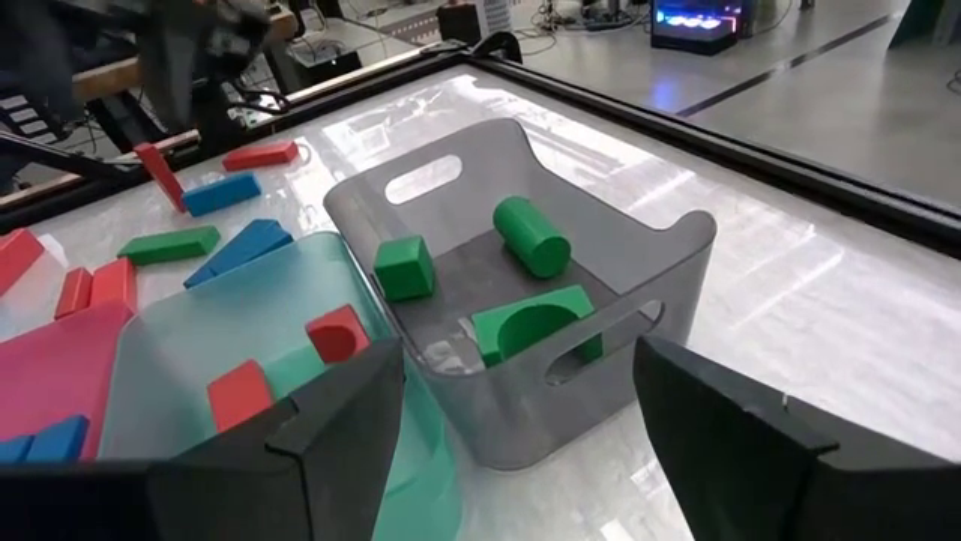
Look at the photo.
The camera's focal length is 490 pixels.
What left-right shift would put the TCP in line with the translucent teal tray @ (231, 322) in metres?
left 0.158

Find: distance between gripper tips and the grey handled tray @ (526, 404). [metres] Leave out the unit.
0.090

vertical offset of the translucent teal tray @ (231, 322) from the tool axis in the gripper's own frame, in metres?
down 0.076

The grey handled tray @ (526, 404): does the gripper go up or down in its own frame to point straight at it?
down

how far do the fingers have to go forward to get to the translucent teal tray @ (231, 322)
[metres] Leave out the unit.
0.164

